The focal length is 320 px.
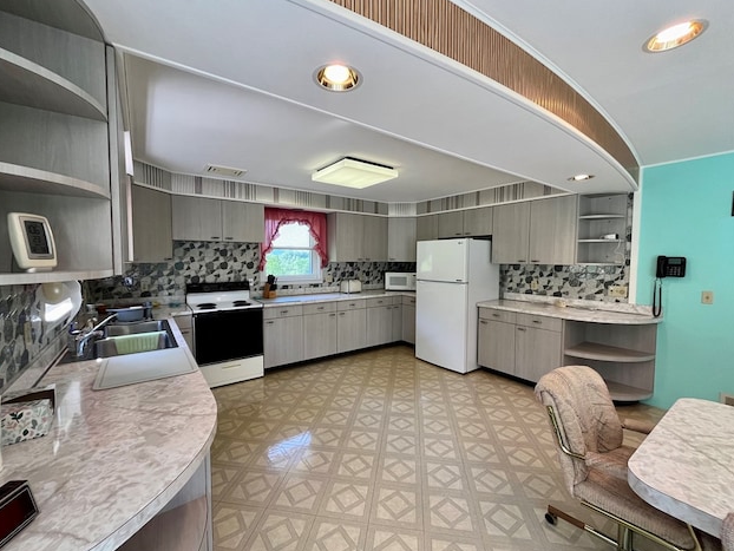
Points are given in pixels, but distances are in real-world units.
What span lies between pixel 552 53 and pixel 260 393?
3.53 m

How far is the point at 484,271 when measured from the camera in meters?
4.03

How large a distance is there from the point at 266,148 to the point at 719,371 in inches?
173

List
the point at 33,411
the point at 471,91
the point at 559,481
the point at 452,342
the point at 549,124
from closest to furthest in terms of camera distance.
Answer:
1. the point at 33,411
2. the point at 471,91
3. the point at 549,124
4. the point at 559,481
5. the point at 452,342

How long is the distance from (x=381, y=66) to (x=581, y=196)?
3168 millimetres

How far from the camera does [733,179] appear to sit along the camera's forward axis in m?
2.72

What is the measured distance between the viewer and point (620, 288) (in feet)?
11.0

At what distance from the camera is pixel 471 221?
434 centimetres

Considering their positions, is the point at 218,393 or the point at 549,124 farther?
the point at 218,393

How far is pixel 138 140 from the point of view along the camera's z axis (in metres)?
2.46

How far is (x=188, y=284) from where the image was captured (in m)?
3.71

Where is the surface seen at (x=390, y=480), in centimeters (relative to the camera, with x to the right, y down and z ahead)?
(15, 133, 206)

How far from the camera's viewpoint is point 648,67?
5.02ft

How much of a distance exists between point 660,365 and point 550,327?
102cm

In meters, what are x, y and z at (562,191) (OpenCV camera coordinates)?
(2.13, -0.91, 3.47)

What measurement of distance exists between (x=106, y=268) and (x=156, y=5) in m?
0.87

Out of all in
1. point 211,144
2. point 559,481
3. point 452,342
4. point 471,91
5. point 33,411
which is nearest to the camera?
point 33,411

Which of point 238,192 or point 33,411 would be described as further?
point 238,192

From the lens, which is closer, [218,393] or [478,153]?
[478,153]

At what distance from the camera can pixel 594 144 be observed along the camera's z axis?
199 centimetres

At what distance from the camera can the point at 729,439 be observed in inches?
51.8

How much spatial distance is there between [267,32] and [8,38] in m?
0.80

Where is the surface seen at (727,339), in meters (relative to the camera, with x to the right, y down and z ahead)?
(3.11, 0.55, 2.77)
